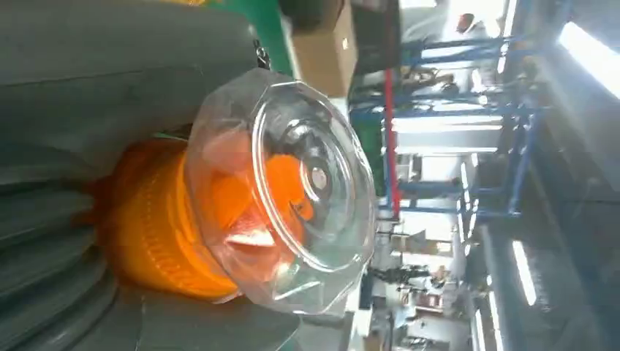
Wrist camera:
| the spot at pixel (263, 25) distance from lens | 689 mm |
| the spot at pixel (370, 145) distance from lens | 2879 mm |
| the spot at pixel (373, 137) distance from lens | 2842 mm |
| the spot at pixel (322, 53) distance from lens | 830 mm |
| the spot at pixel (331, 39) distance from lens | 796 mm |
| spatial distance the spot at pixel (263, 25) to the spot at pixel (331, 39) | 190 mm |
